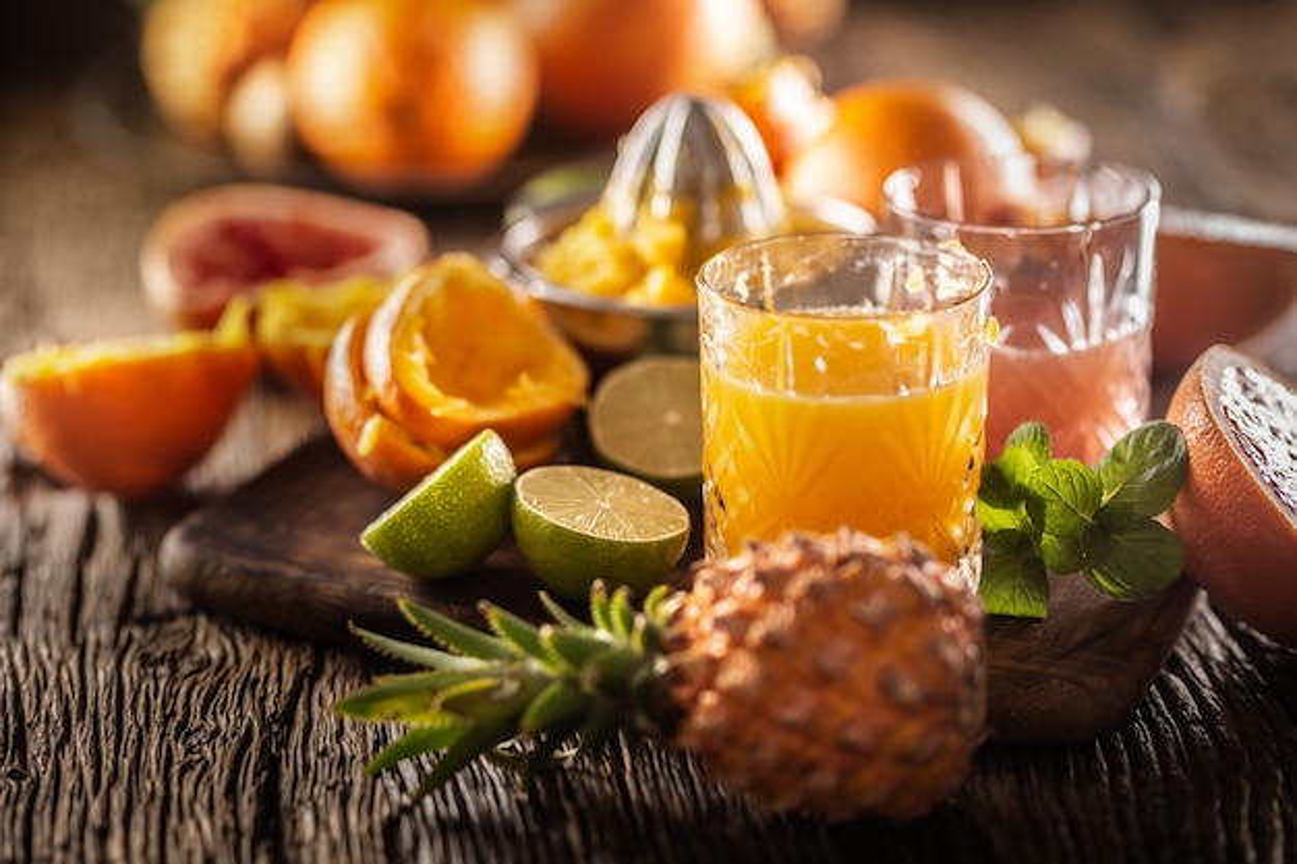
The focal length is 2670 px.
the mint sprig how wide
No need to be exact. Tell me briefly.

Width-wise, the mint sprig comes in at 2 in.

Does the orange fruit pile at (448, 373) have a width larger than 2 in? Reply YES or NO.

YES

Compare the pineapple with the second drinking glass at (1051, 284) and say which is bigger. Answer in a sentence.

The bigger of the two, the pineapple or the second drinking glass at (1051, 284), is the pineapple.

